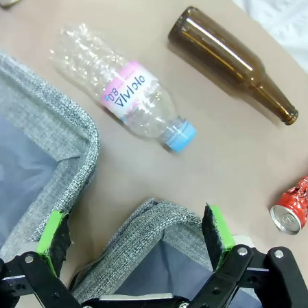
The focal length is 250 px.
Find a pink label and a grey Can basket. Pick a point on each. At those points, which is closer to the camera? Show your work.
Pink label: at (122, 92), depth ≈ 24.2 cm
Grey Can basket: at (159, 215), depth ≈ 17.9 cm
Depths: 17.9 < 24.2
Closer: grey Can basket
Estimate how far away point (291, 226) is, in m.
0.263
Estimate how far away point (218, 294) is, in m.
0.069
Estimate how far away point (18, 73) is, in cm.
17.5
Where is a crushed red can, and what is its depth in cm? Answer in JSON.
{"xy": [303, 195], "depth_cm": 25.8}
